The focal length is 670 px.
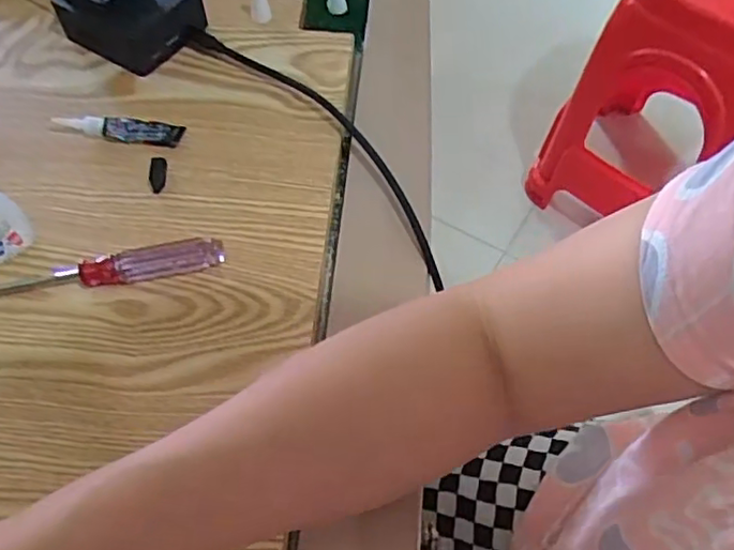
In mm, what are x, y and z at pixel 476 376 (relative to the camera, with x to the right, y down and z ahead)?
(48, 45, 290)

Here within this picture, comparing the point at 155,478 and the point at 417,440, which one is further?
the point at 417,440

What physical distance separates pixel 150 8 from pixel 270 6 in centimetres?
9.2

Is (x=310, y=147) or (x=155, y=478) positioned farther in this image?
(x=310, y=147)

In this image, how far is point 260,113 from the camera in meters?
0.469

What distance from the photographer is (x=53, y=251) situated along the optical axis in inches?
16.02

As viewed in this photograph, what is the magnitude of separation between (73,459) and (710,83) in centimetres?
110.7

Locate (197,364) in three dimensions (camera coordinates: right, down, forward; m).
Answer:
(-0.092, 0.049, 0.366)

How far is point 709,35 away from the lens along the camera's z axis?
1.062 metres

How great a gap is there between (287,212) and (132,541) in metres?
0.236

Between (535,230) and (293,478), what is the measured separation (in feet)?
3.974

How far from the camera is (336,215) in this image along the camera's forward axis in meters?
0.441

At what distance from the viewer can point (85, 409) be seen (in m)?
0.352

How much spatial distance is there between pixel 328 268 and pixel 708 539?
0.254 meters

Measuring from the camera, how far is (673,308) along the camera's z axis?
9.50 inches

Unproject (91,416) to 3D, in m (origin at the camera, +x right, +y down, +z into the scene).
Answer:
(-0.143, 0.074, 0.349)

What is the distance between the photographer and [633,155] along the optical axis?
5.137ft

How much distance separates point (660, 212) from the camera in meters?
0.254

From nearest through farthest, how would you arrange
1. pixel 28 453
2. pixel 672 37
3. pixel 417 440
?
pixel 417 440 → pixel 28 453 → pixel 672 37

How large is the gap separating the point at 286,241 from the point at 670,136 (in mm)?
1437

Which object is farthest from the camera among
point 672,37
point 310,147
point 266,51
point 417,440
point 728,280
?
point 672,37

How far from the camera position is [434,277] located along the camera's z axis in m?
0.419

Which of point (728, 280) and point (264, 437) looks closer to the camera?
point (728, 280)
